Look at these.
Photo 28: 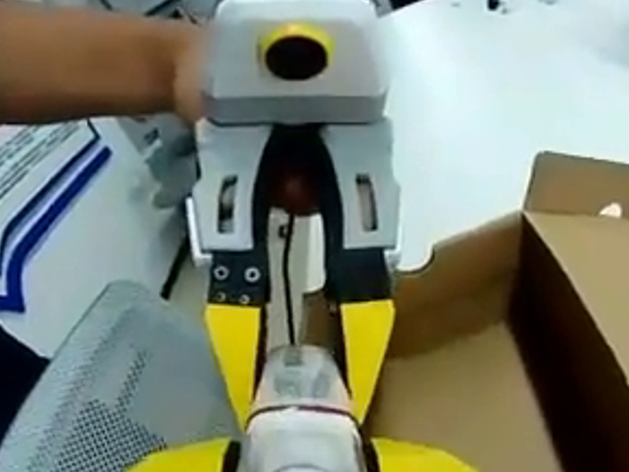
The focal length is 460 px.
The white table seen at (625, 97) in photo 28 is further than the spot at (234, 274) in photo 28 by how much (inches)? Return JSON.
{"value_in": 11.3}

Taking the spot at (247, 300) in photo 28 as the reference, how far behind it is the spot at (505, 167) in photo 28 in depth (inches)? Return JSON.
{"value_in": 11.9}

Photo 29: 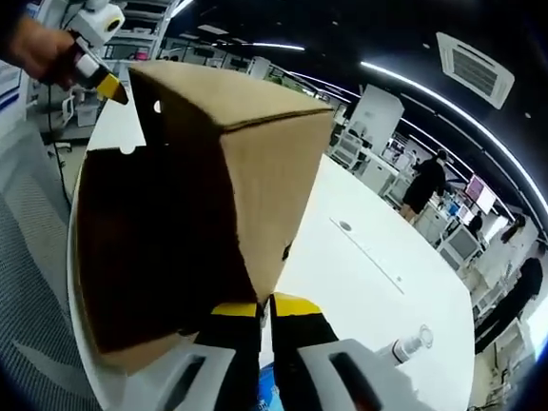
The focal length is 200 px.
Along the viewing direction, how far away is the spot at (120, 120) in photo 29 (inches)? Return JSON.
{"value_in": 20.9}

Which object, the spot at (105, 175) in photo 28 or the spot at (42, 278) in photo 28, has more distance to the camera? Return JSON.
{"value": "spot at (105, 175) in photo 28"}

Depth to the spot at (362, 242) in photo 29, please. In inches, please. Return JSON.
{"value_in": 19.7}

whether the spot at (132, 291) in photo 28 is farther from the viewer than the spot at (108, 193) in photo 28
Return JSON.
{"value": false}

